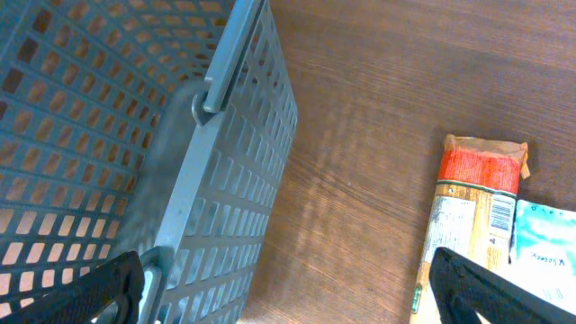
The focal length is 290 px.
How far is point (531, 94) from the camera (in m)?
0.382
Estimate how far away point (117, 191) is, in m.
0.433
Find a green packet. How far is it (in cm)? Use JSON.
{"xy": [543, 251], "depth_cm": 32.2}
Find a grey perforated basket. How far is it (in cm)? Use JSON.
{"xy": [127, 179], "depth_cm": 44.7}
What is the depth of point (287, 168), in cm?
44.8
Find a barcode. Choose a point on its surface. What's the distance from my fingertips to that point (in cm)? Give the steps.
Where the fingertips would meet: at (285, 266), depth ≈ 9.5 cm
Barcode: at (502, 202), depth ≈ 33.0 cm
Ahead = object depth - fingertip depth = 33.0 - 9.5 = 23.5 cm
Right of the fingertips ≈ 24.4 cm
Down from the fingertips ≈ 1.2 cm
Total distance = √(ahead² + right² + down²) = √(23.5² + 24.4² + 1.2²) = 33.9 cm
